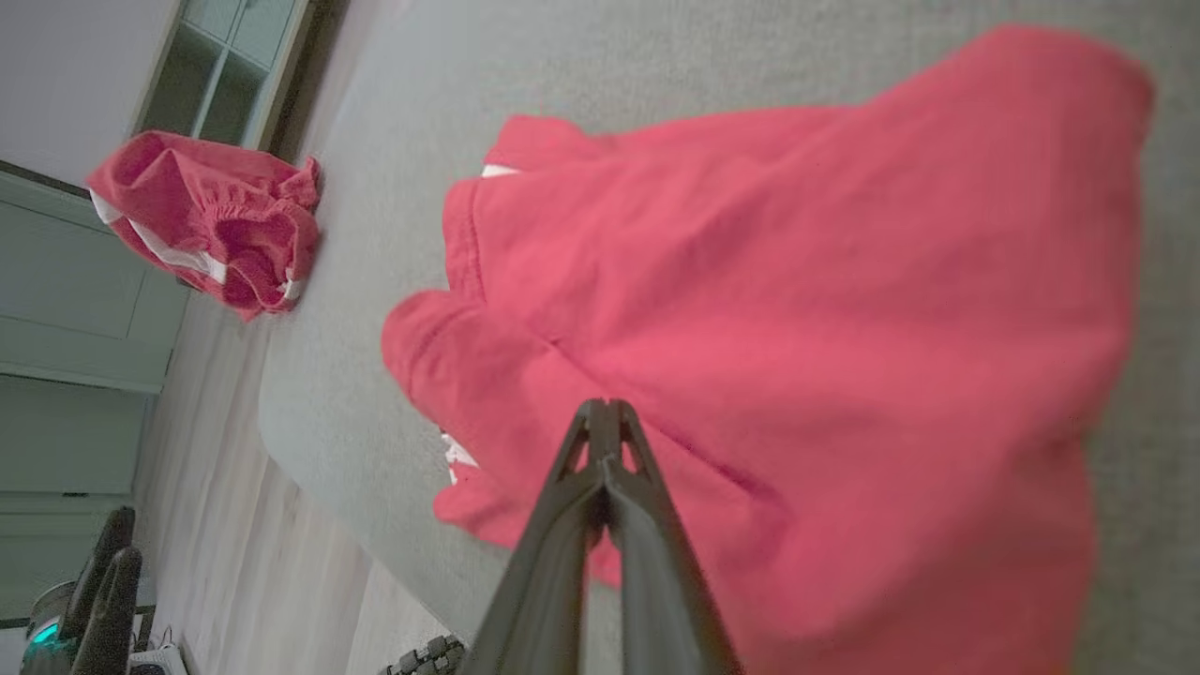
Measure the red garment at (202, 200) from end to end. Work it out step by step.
Physical size ~ 13.5 cm
Endpoints: (189, 282), (213, 143)
Size in the image = sqrt((213 - 189)**2 + (282 - 143)**2) = 141 px
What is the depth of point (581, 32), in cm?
20.9
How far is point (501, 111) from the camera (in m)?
0.24
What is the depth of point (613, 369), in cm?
15.5
